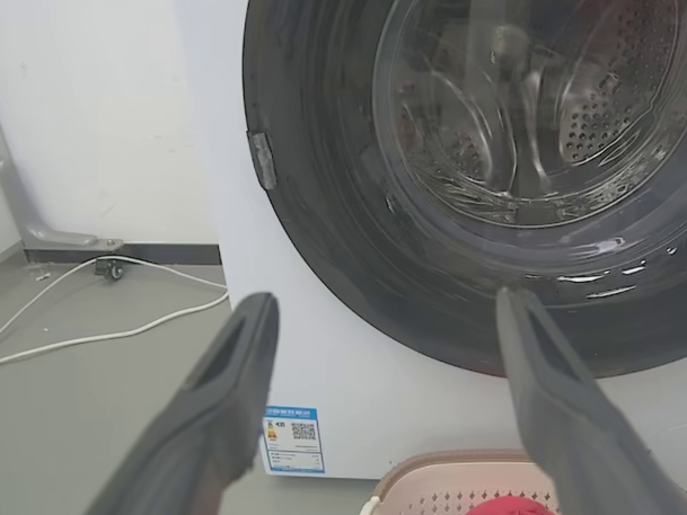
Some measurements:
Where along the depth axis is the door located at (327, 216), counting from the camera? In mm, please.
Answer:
480
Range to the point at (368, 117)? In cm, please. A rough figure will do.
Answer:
47
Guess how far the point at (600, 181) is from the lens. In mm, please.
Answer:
501
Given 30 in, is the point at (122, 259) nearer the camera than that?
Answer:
No
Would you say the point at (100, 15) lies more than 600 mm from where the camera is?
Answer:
Yes
